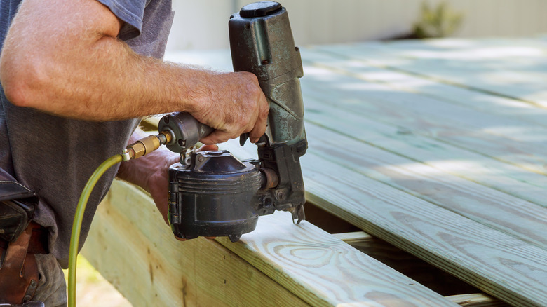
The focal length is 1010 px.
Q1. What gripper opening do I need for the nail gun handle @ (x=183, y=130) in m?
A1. ~0.05 metres

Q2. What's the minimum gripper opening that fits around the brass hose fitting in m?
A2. ~0.02 metres

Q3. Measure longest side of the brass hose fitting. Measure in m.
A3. ~0.06 metres

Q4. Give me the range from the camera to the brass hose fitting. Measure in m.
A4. ~1.21 metres

